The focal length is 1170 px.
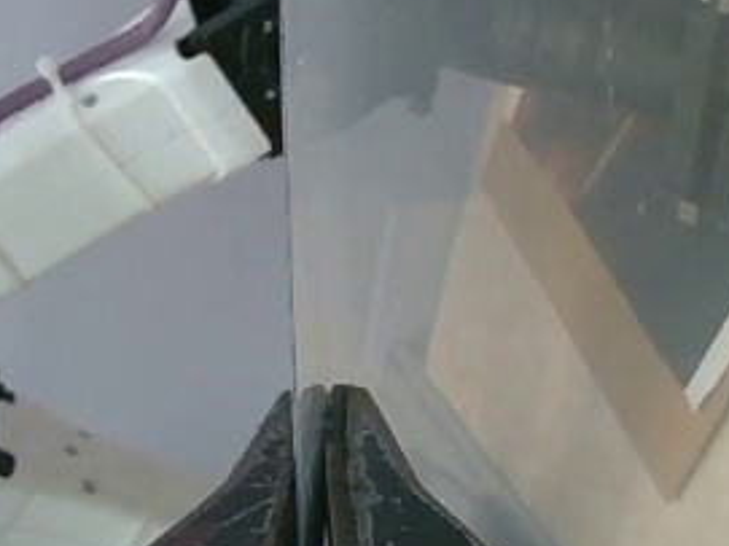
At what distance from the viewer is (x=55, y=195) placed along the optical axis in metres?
0.425

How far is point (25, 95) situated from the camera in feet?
1.409

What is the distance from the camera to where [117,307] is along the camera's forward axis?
0.858 meters

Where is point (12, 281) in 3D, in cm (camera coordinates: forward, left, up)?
(44.0, 13.3, -0.3)

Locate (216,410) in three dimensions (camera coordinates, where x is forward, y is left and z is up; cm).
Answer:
(91.1, 11.6, -10.7)

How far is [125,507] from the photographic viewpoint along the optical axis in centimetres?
52.4

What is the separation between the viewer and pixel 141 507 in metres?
0.531

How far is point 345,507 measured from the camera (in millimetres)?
103

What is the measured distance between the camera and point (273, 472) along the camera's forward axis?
4.32 inches

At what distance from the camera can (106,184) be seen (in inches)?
16.82

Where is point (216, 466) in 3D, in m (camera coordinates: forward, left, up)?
(0.927, 0.118, -0.153)

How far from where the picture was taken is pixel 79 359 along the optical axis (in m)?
0.863
